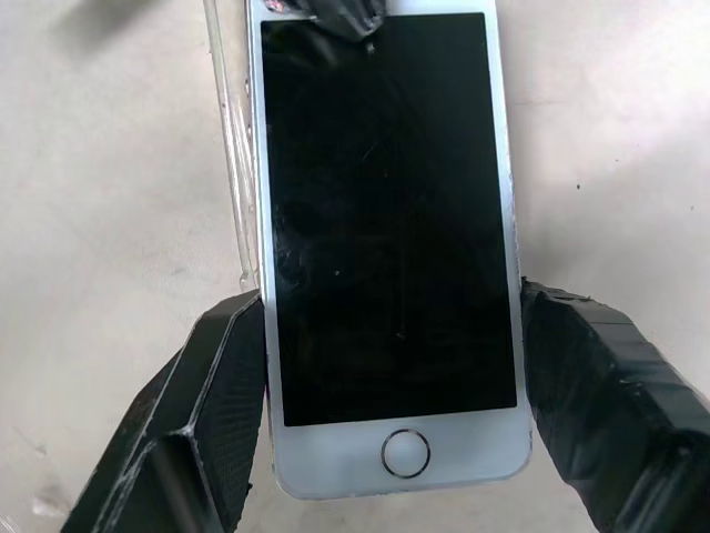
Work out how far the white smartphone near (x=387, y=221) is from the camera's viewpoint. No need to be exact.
Looks like 9 cm.
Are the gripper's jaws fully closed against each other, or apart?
Apart, with the phone between them
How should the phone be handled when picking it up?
Grip its side edges gently, without pressing the glass
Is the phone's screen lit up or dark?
Dark
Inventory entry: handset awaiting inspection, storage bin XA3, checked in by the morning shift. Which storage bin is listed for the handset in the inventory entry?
The handset is listed in storage bin XA3.
